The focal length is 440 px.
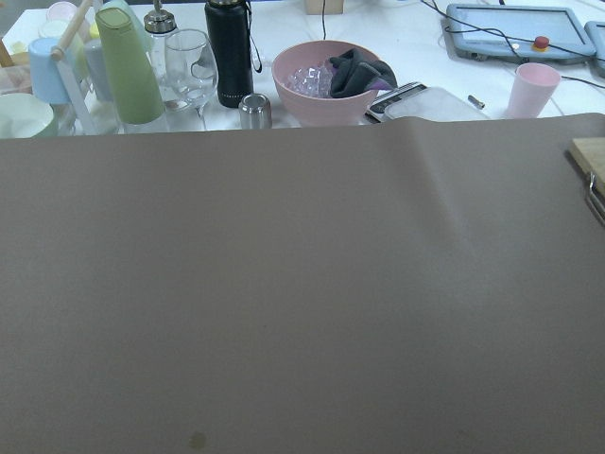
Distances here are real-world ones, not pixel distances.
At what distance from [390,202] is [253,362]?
0.854 feet

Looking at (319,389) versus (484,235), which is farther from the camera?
(484,235)

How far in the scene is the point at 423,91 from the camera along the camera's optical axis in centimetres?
82.6

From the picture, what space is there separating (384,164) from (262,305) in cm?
26.8

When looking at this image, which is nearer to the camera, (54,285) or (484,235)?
(54,285)

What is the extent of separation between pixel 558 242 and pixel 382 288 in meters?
0.220

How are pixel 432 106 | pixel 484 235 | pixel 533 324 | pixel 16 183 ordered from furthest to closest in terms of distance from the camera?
1. pixel 432 106
2. pixel 16 183
3. pixel 484 235
4. pixel 533 324

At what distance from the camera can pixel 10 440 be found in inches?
14.46

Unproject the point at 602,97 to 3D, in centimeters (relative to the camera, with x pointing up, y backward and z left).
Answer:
(26.4, -87.6, -60.0)

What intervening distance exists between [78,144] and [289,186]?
31.0 cm

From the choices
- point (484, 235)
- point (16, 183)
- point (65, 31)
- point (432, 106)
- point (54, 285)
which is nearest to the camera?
point (54, 285)

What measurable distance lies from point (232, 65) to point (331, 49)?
188mm

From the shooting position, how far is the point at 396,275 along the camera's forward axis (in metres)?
0.478

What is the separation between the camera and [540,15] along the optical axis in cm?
105.5

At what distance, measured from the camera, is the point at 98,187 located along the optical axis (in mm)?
564

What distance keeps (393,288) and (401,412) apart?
0.130 metres

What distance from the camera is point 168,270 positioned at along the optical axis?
18.98 inches

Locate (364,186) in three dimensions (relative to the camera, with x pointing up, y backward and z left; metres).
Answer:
(0.055, -0.567, -0.079)

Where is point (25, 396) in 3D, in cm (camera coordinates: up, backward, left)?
(-15.0, -39.1, 24.9)

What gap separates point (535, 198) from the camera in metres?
0.555

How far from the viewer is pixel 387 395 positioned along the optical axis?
394 millimetres

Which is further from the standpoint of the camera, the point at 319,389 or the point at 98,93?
the point at 98,93

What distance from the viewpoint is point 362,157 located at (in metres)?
0.604
